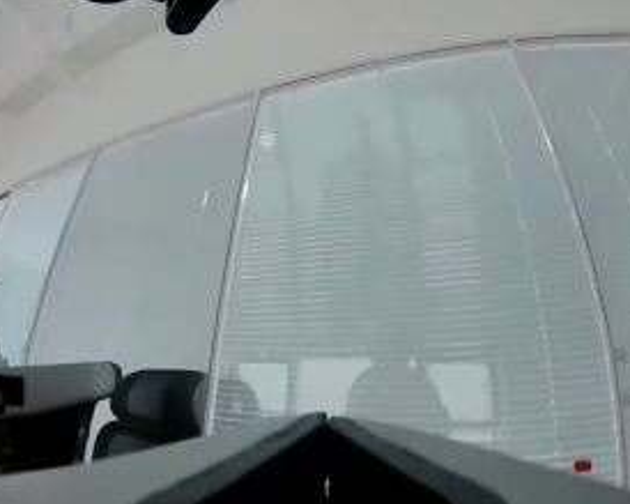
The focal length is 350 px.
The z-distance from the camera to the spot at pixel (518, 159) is 37.0 in.
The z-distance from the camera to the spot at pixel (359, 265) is 39.3 in.
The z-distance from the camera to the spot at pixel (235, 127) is 56.9 in.
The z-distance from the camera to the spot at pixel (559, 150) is 35.4 in.
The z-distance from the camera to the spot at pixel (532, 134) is 37.6 in.
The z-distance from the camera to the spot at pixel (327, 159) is 47.1 in.
